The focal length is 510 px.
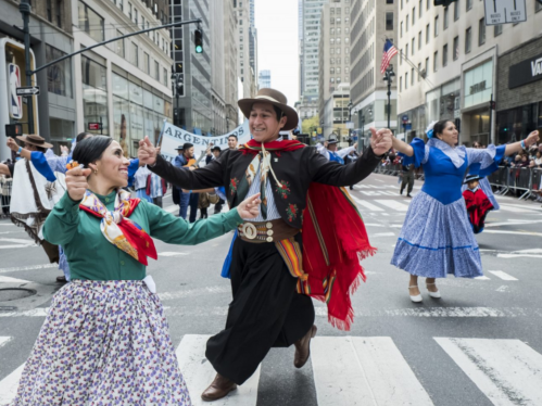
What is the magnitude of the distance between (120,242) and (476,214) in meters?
7.96

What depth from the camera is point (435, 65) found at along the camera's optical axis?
42.9m

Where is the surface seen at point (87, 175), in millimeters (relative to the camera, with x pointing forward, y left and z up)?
(2404, 897, 135)

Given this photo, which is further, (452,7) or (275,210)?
(452,7)

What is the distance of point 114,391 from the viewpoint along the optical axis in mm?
2330

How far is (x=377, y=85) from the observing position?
65883 mm

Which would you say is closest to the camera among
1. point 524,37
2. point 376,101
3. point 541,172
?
point 541,172

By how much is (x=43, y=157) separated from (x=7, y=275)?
87.7 inches

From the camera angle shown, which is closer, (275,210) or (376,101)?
(275,210)

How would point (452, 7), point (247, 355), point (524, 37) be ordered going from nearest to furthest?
point (247, 355) < point (524, 37) < point (452, 7)

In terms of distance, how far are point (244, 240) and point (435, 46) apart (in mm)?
43102

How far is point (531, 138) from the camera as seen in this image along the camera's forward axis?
229 inches

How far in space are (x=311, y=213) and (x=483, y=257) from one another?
19.3 feet

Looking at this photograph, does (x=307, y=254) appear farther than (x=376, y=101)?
No

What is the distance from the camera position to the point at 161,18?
55.0m

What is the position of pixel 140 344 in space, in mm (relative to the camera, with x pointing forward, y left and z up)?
(2405, 629, -683)

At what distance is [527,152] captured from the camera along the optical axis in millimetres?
21534

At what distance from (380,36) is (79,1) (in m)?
45.2

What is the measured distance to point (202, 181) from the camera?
153 inches

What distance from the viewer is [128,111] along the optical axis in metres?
40.2

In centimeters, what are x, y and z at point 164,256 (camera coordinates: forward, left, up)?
(884, 189, -95)

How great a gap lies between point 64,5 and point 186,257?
26.7 metres

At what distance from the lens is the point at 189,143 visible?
464 inches
